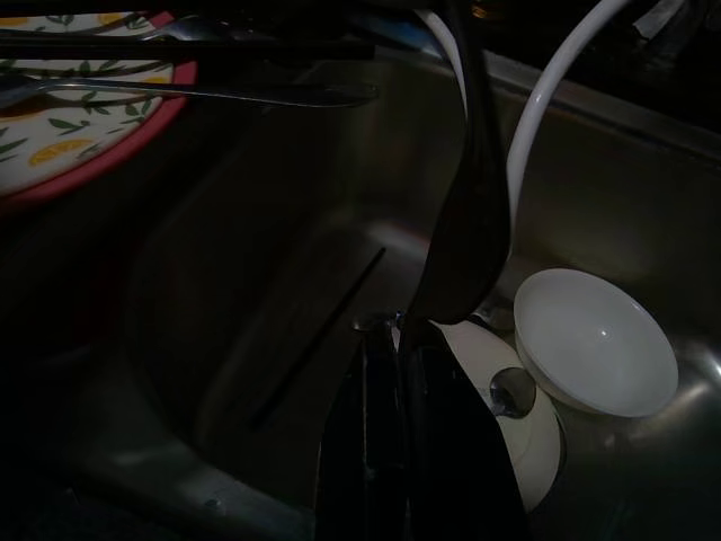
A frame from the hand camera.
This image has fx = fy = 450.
If the silver spoon seen at (18, 89) were picked up and set down at the metal spoon seen at (512, 386), it would have traveled across the image to the right.
In this photo, the way the plate seen at (63, 138) must go, left or right, to reach the metal spoon seen at (512, 386) is right.
The metal spoon seen at (512, 386) is the target; the vertical direction the silver spoon seen at (18, 89) needs to travel in the image is down.
The plate seen at (63, 138) is the target; the vertical direction the metal spoon seen at (512, 386) needs to travel in the image is up.
the metal spoon seen at (512, 386) is the destination; in depth from the camera, the silver spoon seen at (18, 89) goes farther
the plate seen at (63, 138) is the destination; in depth from the camera, the metal spoon seen at (512, 386) goes closer
